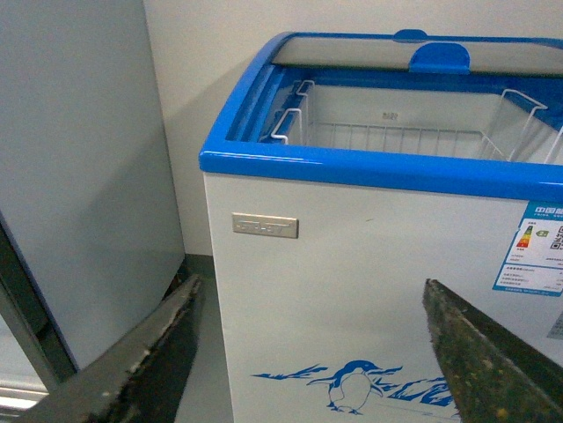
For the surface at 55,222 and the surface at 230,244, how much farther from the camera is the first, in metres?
About 0.195 m.
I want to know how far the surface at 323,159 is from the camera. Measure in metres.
About 0.314 m.
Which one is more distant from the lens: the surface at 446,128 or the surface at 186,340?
The surface at 446,128.
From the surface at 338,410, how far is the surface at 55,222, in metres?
About 0.533 m.
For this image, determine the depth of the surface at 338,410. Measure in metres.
About 0.500 m.
